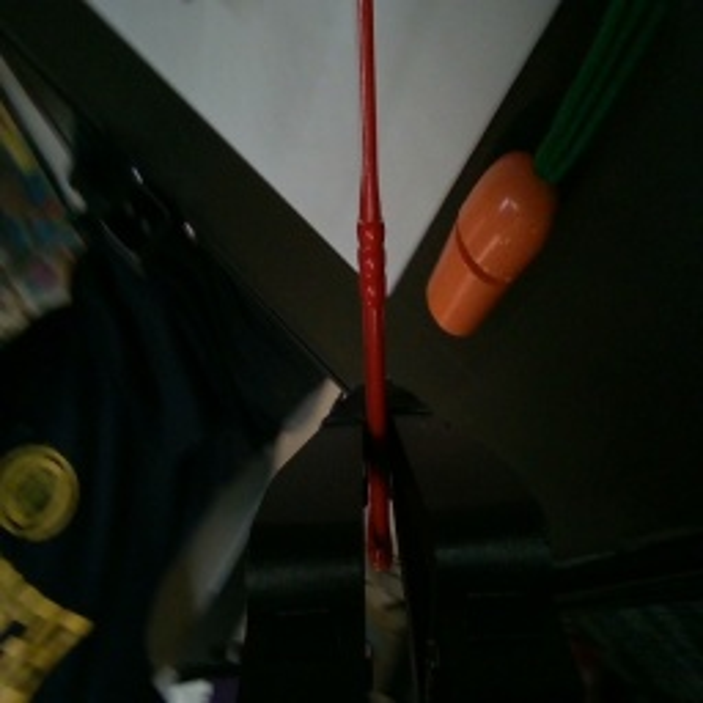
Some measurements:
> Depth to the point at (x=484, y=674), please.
0.064m.
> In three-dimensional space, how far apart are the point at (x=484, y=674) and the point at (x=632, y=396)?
0.202m.
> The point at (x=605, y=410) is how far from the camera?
0.234m.
